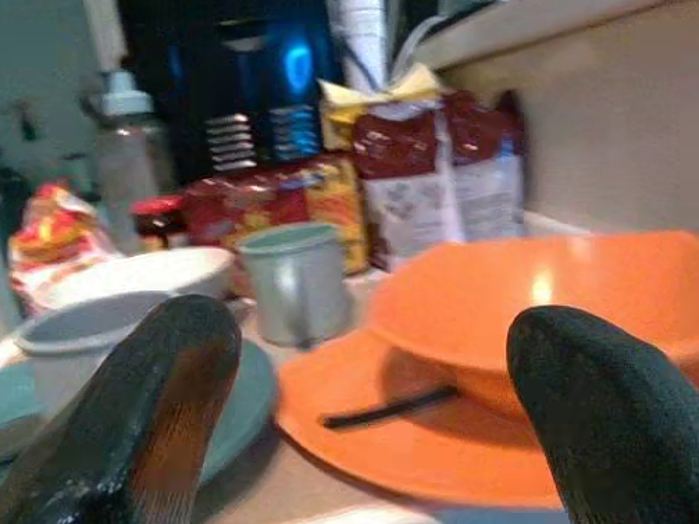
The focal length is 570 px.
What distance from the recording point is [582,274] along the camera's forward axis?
0.347 meters

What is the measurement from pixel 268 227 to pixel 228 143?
0.740 ft

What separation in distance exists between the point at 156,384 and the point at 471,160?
52.0cm

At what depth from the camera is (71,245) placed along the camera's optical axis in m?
0.544

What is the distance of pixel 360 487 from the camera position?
0.255m

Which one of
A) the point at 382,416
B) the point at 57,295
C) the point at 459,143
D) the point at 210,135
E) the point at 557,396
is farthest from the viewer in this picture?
the point at 210,135

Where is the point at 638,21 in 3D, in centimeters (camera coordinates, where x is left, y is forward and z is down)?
(-18.6, 37.1, -15.5)

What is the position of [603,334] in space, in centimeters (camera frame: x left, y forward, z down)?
(-3.6, 8.1, 1.0)

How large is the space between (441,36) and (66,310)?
542 millimetres

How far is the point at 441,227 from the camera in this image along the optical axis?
0.562 metres

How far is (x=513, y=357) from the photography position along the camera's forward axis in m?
0.105

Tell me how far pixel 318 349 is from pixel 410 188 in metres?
0.229

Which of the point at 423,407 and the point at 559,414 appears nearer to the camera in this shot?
the point at 559,414

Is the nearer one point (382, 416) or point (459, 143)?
point (382, 416)

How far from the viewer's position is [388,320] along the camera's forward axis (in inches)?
12.07

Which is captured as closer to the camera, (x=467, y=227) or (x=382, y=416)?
(x=382, y=416)

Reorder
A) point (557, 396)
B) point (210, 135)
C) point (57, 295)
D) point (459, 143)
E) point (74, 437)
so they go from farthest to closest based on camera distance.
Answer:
point (210, 135) → point (459, 143) → point (57, 295) → point (557, 396) → point (74, 437)

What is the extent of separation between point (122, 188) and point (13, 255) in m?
0.152

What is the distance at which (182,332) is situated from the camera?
0.080 meters

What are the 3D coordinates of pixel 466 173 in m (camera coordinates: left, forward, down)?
(-0.113, 0.557, -0.086)

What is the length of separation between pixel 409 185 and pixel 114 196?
13.51 inches

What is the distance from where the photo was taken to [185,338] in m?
0.079

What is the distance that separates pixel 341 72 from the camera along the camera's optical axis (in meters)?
0.770
